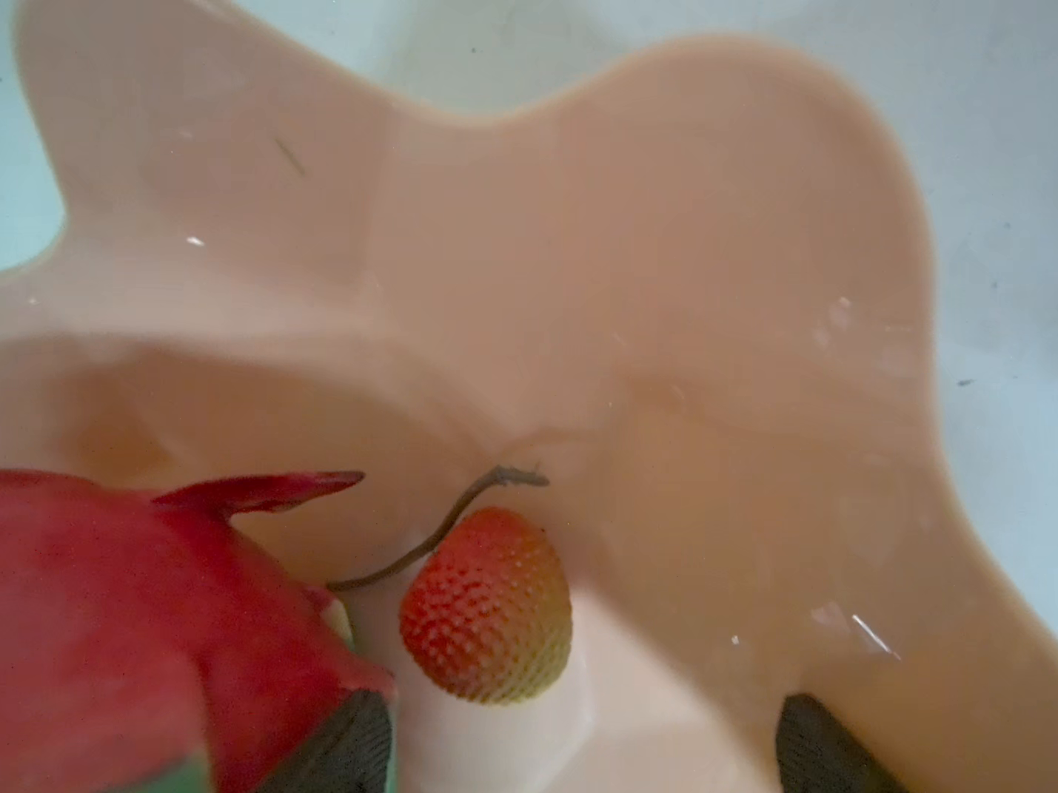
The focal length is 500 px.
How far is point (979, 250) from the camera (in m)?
0.100
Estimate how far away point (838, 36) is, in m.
0.102
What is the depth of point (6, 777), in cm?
6.0
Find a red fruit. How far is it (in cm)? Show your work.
Position in the image: (485, 612)
Edges: (427, 562), (566, 663)
Span in pixels = sqrt((566 - 427)**2 + (663 - 562)**2) = 172 px
Real span ~ 3.8 cm
Depth = focal length * real span / span in pixels = 500 * 3.8 / 172 = 11.0 cm
